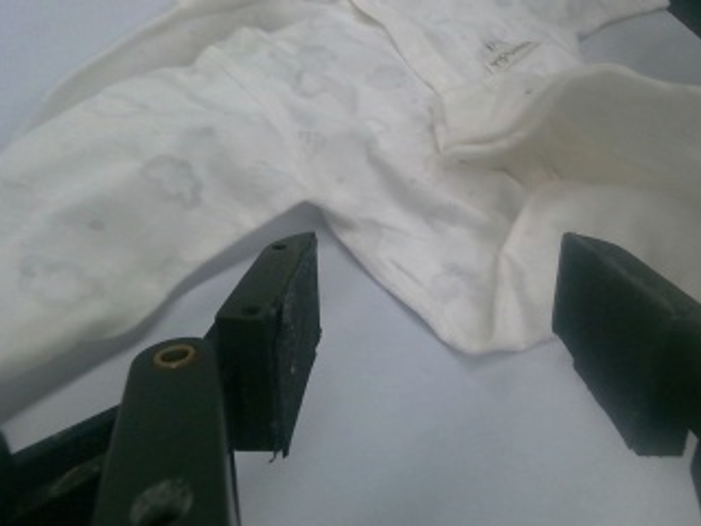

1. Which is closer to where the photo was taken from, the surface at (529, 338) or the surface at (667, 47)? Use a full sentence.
Looking at the surface at (529, 338) and the surface at (667, 47), what sits nearer the lens is the surface at (529, 338).
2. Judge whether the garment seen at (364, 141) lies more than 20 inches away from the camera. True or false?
False.
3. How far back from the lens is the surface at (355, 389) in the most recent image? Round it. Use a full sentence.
The camera sees the surface at (355, 389) in the most recent image at a depth of 6 inches.
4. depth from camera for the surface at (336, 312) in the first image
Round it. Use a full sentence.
Along the camera's viewing axis, the surface at (336, 312) in the first image is 7 inches out.
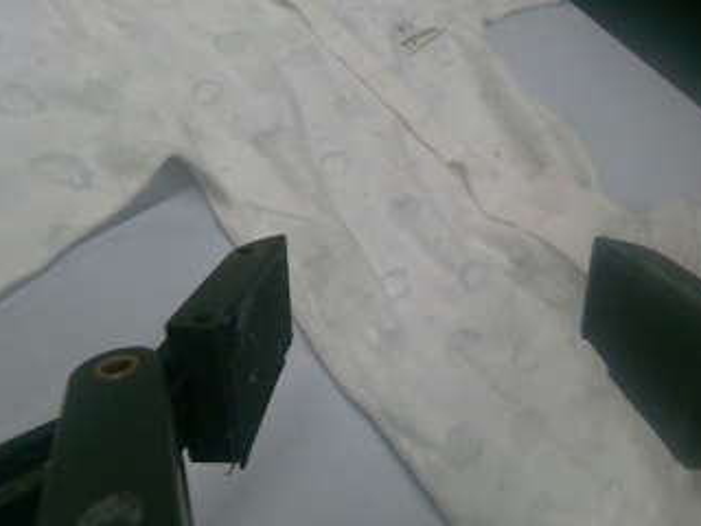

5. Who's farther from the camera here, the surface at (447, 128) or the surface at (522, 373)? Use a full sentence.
Between the surface at (447, 128) and the surface at (522, 373), the more distant from the lens is the surface at (447, 128).
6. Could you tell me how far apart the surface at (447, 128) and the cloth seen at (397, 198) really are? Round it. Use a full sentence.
distance from the surface at (447, 128) to the cloth seen at (397, 198) is roughly 3 inches
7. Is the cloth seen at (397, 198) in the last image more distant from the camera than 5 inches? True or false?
True.
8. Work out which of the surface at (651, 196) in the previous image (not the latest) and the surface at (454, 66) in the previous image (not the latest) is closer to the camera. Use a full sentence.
Comparing the surface at (651, 196) in the previous image (not the latest) and the surface at (454, 66) in the previous image (not the latest), the smaller distance from the camera belongs to the surface at (651, 196) in the previous image (not the latest).
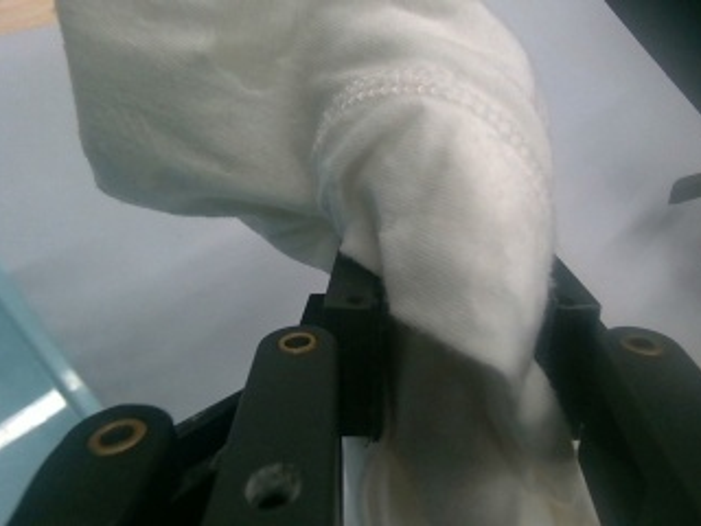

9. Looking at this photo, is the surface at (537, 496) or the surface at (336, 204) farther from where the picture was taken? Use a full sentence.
Out of the surface at (537, 496) and the surface at (336, 204), the one further from the camera is the surface at (336, 204).
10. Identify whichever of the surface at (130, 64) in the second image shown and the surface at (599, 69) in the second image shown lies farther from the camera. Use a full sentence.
From the camera's viewpoint, the farther of the surface at (130, 64) in the second image shown and the surface at (599, 69) in the second image shown is the surface at (599, 69) in the second image shown.
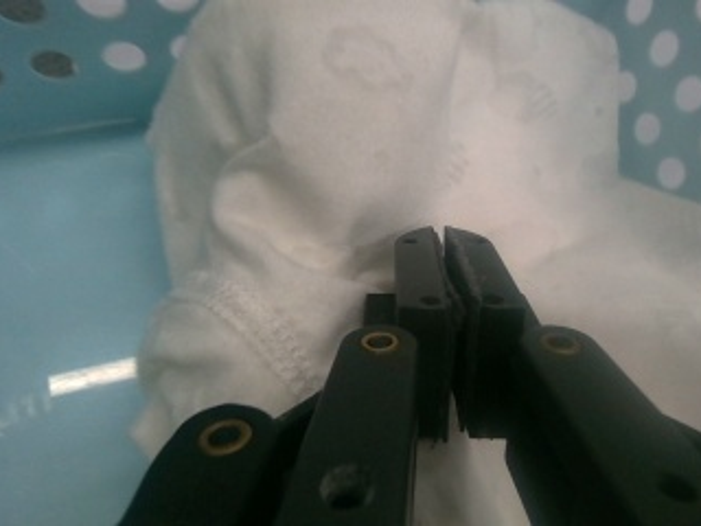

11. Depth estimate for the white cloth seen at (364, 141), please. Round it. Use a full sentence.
The depth at the white cloth seen at (364, 141) is 3 inches.
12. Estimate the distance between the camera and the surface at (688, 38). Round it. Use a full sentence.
The depth of the surface at (688, 38) is 5 inches.
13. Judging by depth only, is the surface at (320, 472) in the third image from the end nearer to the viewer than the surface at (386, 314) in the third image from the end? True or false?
True.
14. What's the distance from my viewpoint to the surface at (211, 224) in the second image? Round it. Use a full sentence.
By my estimate, the surface at (211, 224) in the second image is 7 inches from the camera.
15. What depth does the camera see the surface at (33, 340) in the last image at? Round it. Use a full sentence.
The surface at (33, 340) in the last image appears at a camera distance of 5 inches.
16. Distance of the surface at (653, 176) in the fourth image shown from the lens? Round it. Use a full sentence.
The photo places the surface at (653, 176) in the fourth image shown at a depth of 5 inches.
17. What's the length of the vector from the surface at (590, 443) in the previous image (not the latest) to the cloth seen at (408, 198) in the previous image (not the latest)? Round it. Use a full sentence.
The real-world distance between the surface at (590, 443) in the previous image (not the latest) and the cloth seen at (408, 198) in the previous image (not the latest) is approximately 2 inches.
